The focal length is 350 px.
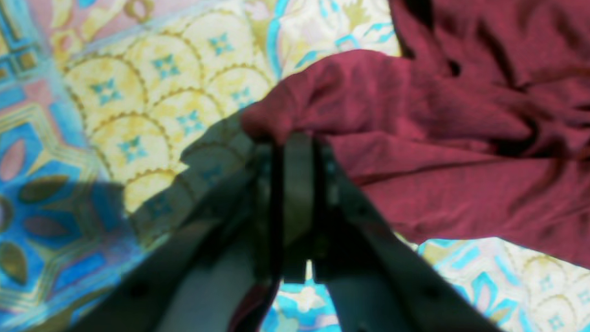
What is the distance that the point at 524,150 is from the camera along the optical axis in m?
0.196

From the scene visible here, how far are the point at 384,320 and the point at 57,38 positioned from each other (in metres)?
0.177

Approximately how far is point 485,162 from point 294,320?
13.1 cm

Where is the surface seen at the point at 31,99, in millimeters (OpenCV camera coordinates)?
(-116, -29, 154)

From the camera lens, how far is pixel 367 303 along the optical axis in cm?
7.5

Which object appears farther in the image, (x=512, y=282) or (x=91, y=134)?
(x=512, y=282)

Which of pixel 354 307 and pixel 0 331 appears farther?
pixel 0 331

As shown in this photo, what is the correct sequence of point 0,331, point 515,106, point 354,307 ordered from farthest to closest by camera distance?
point 515,106 > point 0,331 > point 354,307

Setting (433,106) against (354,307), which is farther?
(433,106)

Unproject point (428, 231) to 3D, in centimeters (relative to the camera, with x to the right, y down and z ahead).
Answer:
(6.9, 3.4, 18.2)

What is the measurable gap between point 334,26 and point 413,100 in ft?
0.194

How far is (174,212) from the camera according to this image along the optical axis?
0.165 metres

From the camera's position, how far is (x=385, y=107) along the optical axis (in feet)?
0.581

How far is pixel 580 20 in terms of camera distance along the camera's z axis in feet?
0.722

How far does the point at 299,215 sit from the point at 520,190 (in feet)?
0.517

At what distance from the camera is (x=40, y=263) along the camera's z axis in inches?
5.87

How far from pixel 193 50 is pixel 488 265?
201 millimetres

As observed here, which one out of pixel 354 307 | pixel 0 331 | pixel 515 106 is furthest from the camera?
pixel 515 106

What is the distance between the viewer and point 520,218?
0.633 feet

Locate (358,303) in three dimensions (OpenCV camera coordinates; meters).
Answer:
(0.015, 0.032, 0.081)

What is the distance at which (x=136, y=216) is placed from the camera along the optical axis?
0.161m

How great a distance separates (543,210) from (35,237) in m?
0.257

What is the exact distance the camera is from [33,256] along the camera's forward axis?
0.149m
